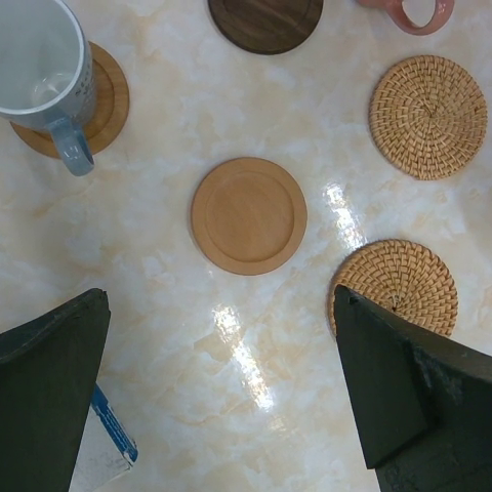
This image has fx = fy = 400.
the smooth tan coaster seen at <248, 209> grasp width: 9 centimetres
the smooth tan coaster seen at <248, 209> distance to camera: 31 centimetres
measured depth of the pink cup: 27 centimetres
